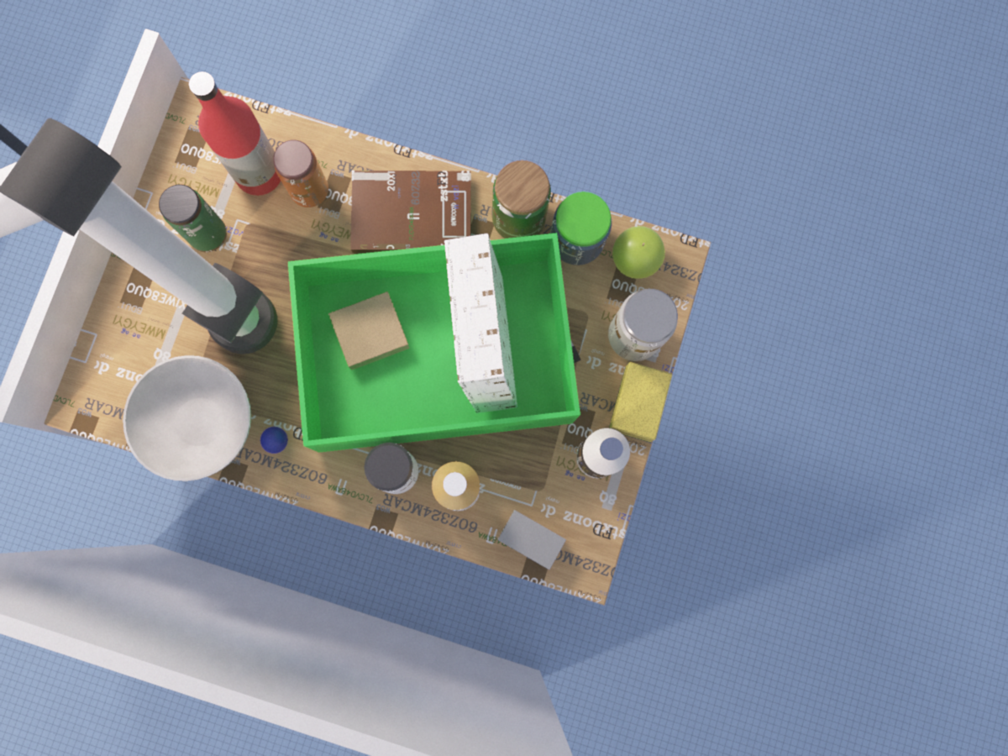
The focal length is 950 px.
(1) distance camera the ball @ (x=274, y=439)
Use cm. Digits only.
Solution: 138
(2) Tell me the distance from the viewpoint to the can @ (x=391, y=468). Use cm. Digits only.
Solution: 129
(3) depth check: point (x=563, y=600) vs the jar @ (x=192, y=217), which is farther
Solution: point (x=563, y=600)
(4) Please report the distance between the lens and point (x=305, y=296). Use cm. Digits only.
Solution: 141
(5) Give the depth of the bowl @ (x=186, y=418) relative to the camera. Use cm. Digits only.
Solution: 142
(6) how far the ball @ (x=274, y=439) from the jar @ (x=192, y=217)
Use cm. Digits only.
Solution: 33
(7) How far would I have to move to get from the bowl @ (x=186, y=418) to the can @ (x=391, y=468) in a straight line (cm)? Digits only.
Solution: 35
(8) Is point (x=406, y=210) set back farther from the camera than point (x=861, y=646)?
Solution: No.
